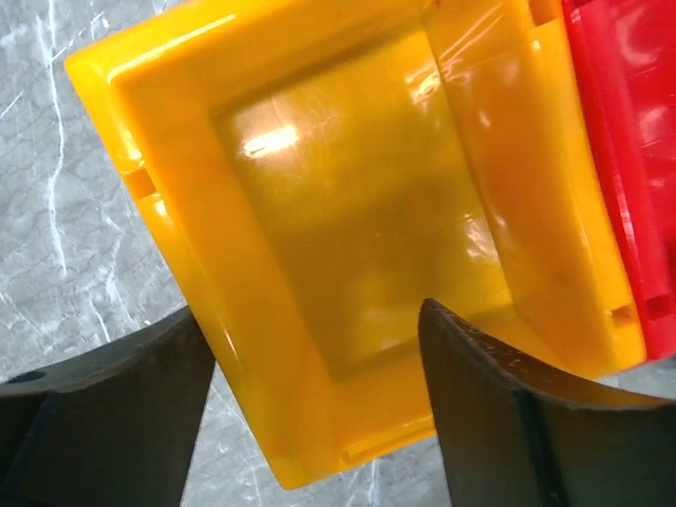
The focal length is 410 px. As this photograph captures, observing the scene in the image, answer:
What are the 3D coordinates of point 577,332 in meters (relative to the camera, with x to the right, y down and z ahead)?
(0.080, 0.025, 0.137)

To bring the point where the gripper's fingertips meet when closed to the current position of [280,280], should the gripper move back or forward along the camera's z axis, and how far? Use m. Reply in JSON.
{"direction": "forward", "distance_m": 0.040}

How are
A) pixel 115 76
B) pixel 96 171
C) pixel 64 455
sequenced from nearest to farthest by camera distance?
pixel 64 455 < pixel 115 76 < pixel 96 171

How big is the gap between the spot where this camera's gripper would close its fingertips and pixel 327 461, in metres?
0.061

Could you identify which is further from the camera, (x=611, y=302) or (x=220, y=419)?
(x=220, y=419)

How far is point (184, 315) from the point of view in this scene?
0.393ft

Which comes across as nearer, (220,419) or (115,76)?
(115,76)

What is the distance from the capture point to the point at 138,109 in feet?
0.359

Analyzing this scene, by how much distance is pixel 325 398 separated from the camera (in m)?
0.188

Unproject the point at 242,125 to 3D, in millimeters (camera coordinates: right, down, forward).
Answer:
(-41, -56, 178)

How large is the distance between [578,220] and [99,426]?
12.4 cm

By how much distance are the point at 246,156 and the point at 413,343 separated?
11.9 centimetres

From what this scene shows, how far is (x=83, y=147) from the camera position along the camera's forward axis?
0.597 feet

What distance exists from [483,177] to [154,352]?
14.3 centimetres

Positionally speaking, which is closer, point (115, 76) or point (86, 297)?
point (115, 76)

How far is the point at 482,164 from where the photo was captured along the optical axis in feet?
0.555

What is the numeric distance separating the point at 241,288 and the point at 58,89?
12.7cm

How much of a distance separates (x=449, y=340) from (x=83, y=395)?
0.083 metres

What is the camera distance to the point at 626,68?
0.573 feet

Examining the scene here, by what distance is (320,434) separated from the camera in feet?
0.527

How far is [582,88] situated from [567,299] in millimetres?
65

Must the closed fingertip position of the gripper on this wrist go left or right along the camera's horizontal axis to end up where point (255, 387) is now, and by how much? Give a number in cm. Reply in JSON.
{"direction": "left", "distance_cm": 1.9}

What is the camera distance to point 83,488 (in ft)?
0.237

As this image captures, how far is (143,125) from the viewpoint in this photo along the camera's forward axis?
0.360 ft

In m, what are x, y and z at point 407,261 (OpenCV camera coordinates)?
(0.033, 0.002, 0.195)

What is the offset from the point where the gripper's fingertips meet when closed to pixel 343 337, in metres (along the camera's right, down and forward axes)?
(0.009, 0.022, 0.054)

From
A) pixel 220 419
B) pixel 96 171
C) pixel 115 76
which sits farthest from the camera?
pixel 220 419
